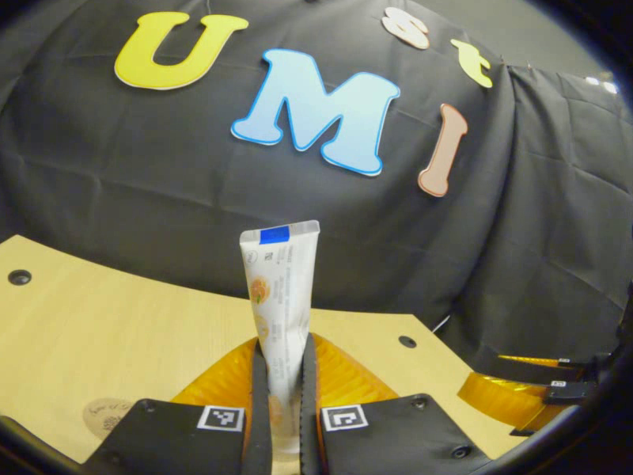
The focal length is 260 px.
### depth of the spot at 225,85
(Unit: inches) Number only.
20.2

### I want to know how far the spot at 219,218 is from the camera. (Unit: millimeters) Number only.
613

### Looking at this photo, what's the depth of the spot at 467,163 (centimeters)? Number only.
77.9

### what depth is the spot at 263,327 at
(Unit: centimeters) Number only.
11.0

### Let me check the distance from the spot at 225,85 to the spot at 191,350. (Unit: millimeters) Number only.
691

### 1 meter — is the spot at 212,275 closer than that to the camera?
yes

